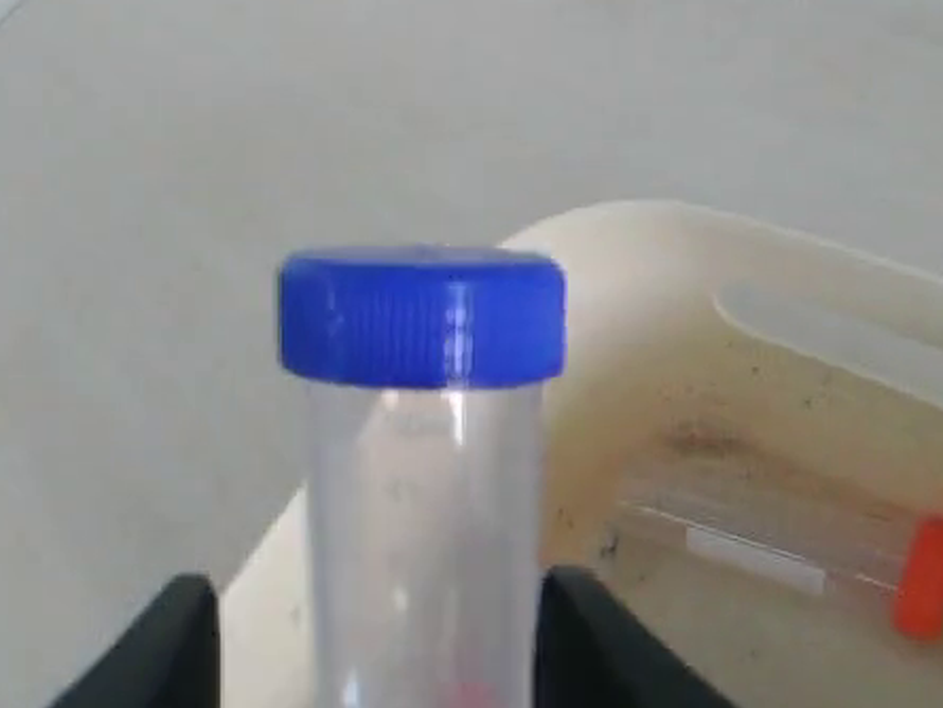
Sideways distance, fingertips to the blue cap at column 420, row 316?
Right by 0.5 cm.

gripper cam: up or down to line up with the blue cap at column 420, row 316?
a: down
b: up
b

